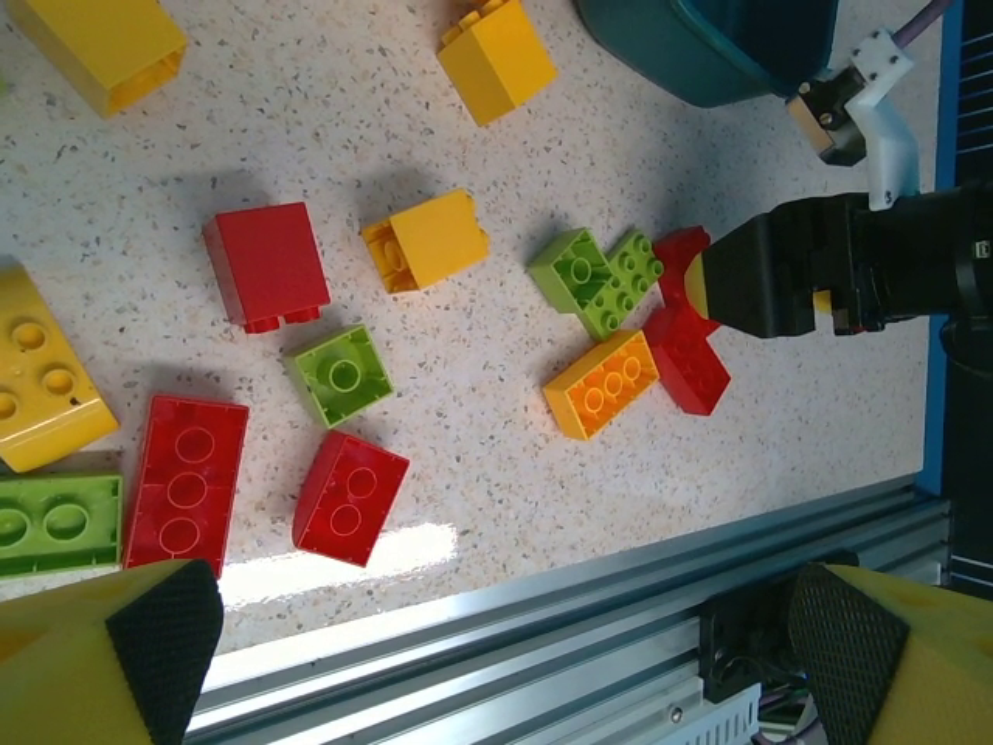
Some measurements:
If the robot exchanged the positions of the yellow lego @ (x=494, y=58) and the green lego @ (x=59, y=520), would the green lego @ (x=59, y=520) appear on the left or right of the yellow lego @ (x=494, y=58)?
Answer:
right
If the screen darkens row by row starting at the top, which of the green lego @ (x=59, y=520) or the yellow lego @ (x=494, y=58) goes dark first?
Answer:
the yellow lego
Trimming the image upward from its lower edge, which of the green lego @ (x=59, y=520) or the yellow lego @ (x=494, y=58) is the last to be trimmed off?
Answer:
the yellow lego
After the green lego @ (x=59, y=520) and the yellow lego @ (x=494, y=58) trade places, the green lego @ (x=59, y=520) ends up on which side of where it started in the image, left or right?
Answer:
right
